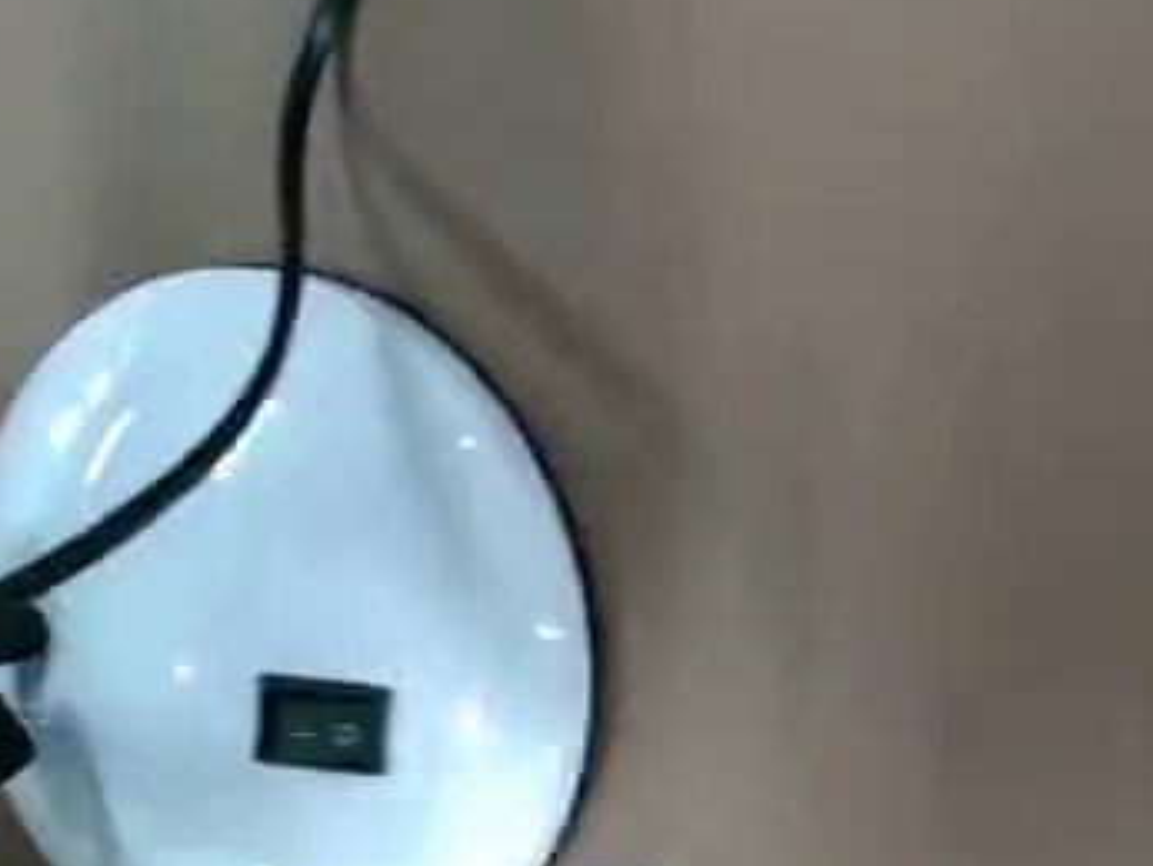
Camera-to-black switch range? 23.0 centimetres
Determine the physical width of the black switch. 1.6 centimetres
